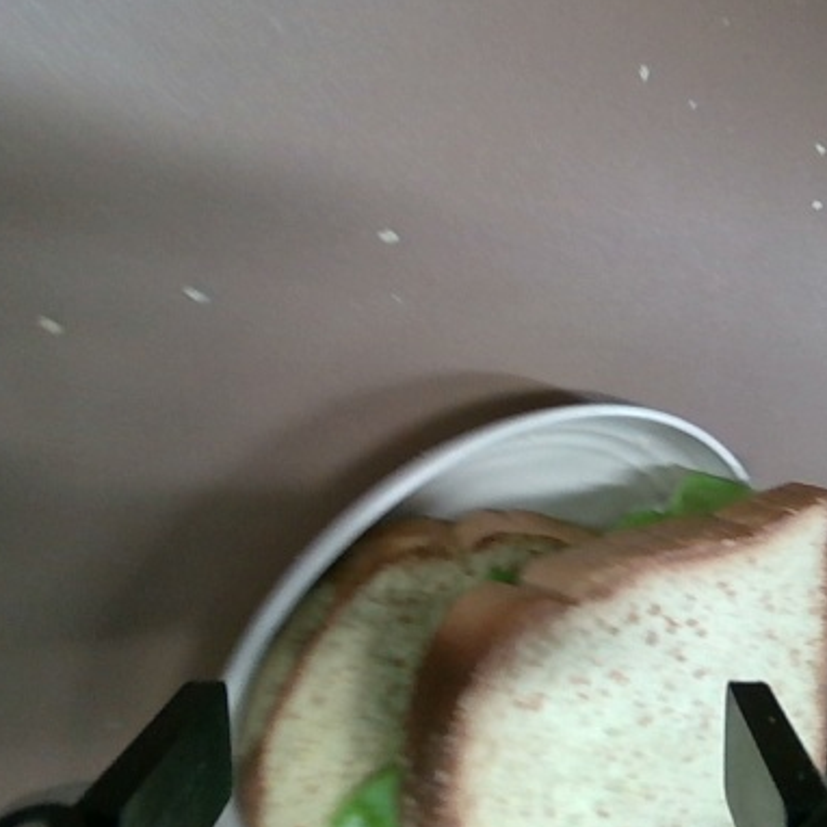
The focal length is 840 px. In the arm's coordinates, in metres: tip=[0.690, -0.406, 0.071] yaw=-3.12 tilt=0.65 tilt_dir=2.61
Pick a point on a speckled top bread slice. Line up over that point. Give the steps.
Speckled top bread slice: at (646, 722)
Spot straight below the gripper: (349, 538)
Gap right in the picture ≈ 0.050 m
Gap up in the picture ≈ -0.041 m
Picture right, in the arm's axes = (cos(yaw), sin(yaw)) = (cos(-3.12), sin(-3.12)) = (-1.000, -0.022)
Picture up, in the arm's axes = (-sin(yaw), cos(yaw)) = (0.022, -1.000)
Move = gap right × picture right + gap up × picture up = 0.050 × (-1.000, -0.022) + (-0.041) × (0.022, -1.000) = (-0.051, 0.040) m
Goal = tip + move = (0.690, -0.406) + (-0.051, 0.040) = (0.639, -0.366) m
Length of the move = √((-0.051)² + 0.040²) = 0.065 m
Lined up before the move (within 0.02 m)? 0.065 ≥ 0.02, so no
